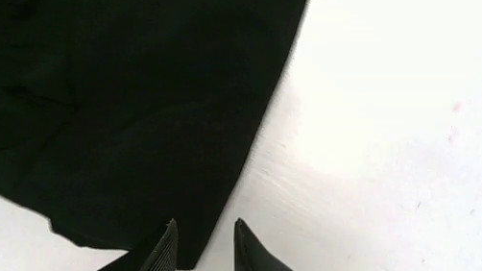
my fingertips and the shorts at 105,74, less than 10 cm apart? nope
